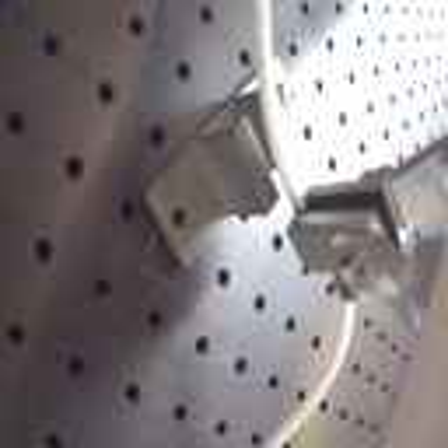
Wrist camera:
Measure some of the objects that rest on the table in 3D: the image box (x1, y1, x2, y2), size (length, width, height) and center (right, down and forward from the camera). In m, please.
- silver metal bracket: [147, 112, 276, 266], [0.042, 0.030, 0.029], [-0.004, -0.010, 0.142] m

